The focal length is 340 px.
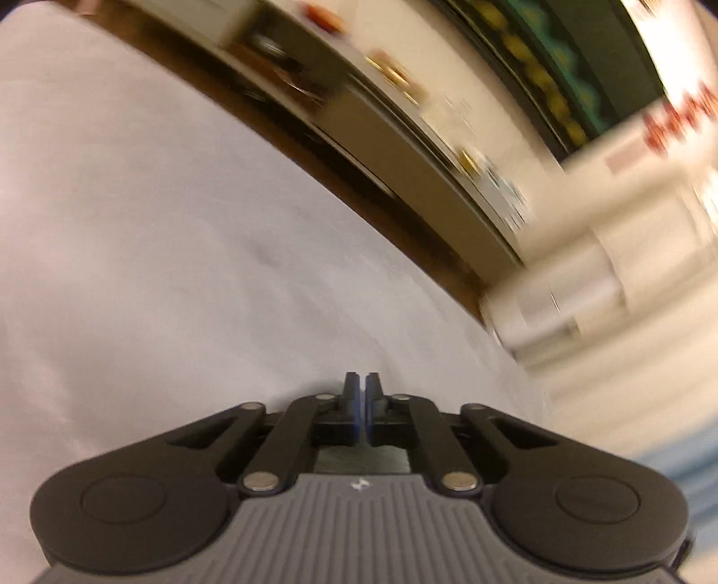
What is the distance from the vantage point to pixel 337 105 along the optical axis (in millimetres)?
1041

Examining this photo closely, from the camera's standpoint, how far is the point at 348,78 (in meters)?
1.02

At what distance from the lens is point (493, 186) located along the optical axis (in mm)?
1410

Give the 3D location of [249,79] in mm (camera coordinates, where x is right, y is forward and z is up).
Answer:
(-412, 979, 832)

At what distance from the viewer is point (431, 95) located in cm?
124.5

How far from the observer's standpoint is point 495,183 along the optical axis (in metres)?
1.42

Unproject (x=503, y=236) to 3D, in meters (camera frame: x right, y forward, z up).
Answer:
(0.631, 1.383, 0.312)

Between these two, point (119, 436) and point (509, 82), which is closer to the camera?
point (119, 436)

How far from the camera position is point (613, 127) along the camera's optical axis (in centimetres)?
108.8

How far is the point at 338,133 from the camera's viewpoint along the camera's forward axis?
1.12 metres

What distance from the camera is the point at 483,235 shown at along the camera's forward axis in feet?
4.52

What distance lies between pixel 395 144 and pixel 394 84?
33.5 centimetres

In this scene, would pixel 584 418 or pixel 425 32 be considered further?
pixel 584 418

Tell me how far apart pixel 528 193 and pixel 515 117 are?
42.2cm

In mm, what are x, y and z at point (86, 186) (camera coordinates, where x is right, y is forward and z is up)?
(-166, 142, 73)

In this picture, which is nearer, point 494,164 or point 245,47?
point 245,47

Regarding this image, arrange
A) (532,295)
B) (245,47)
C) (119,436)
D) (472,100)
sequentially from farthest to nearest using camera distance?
(532,295)
(472,100)
(245,47)
(119,436)

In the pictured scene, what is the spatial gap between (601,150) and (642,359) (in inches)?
42.99

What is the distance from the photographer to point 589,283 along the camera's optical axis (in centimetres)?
144.2

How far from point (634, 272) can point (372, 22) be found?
1.67m

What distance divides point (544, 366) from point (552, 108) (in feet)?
4.59

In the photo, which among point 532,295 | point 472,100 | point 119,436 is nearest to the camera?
point 119,436

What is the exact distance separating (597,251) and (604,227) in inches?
7.19
